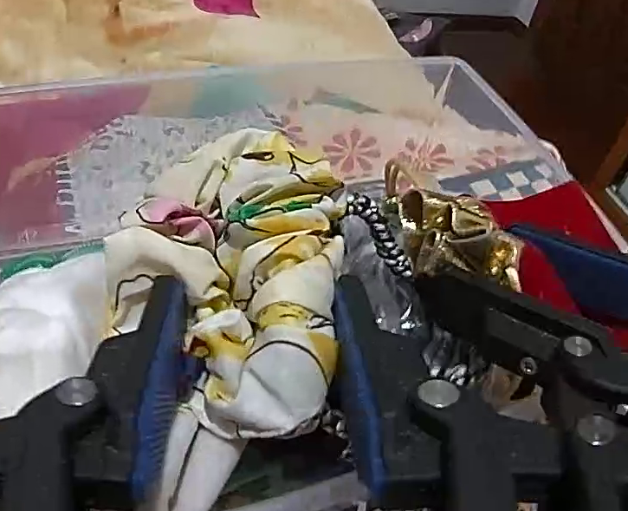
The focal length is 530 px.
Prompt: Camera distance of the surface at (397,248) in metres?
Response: The surface at (397,248) is at a depth of 0.147 meters.

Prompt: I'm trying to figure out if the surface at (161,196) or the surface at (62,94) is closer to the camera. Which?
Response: Out of the surface at (161,196) and the surface at (62,94), closest to the camera is the surface at (161,196).

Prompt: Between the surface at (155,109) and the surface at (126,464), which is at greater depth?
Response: Between the surface at (155,109) and the surface at (126,464), the one lying at greater depth is the surface at (155,109).

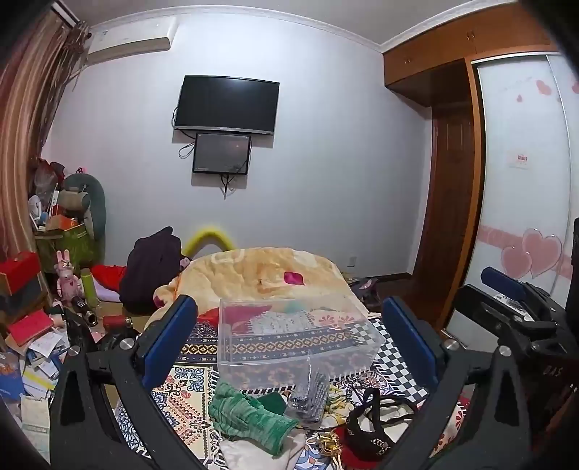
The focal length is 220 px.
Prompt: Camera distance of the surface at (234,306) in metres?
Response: The surface at (234,306) is at a depth of 0.398 meters.

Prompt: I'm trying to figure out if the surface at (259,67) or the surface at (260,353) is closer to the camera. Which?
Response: Out of the surface at (259,67) and the surface at (260,353), closest to the camera is the surface at (260,353).

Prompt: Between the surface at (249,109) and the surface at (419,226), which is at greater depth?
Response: Between the surface at (249,109) and the surface at (419,226), the one lying at greater depth is the surface at (419,226).

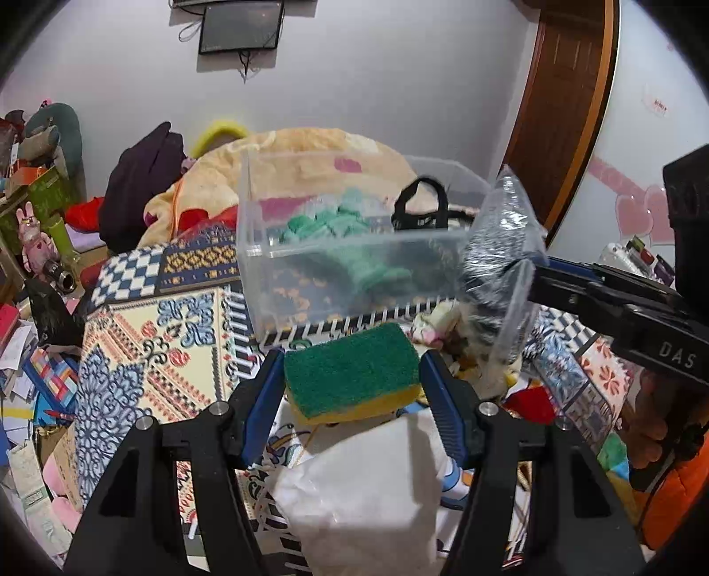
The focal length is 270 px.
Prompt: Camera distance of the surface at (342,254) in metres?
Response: The surface at (342,254) is at a depth of 0.148 meters.

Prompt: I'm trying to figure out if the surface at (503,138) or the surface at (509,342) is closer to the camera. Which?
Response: Out of the surface at (503,138) and the surface at (509,342), closest to the camera is the surface at (509,342).

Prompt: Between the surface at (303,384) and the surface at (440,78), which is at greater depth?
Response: Between the surface at (303,384) and the surface at (440,78), the one lying at greater depth is the surface at (440,78).

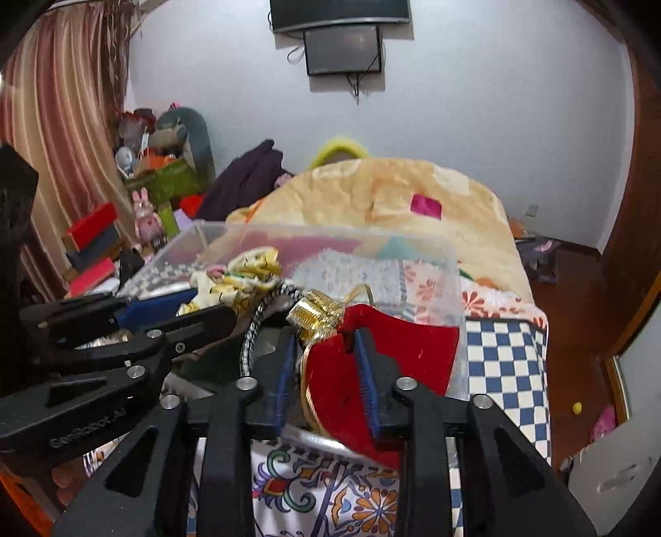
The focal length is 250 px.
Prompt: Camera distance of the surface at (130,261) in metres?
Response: The surface at (130,261) is at a depth of 0.629 meters.

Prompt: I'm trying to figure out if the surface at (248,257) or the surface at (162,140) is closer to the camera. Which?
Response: Out of the surface at (248,257) and the surface at (162,140), closest to the camera is the surface at (248,257).

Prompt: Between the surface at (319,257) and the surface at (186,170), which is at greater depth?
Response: Between the surface at (319,257) and the surface at (186,170), the one lying at greater depth is the surface at (186,170).

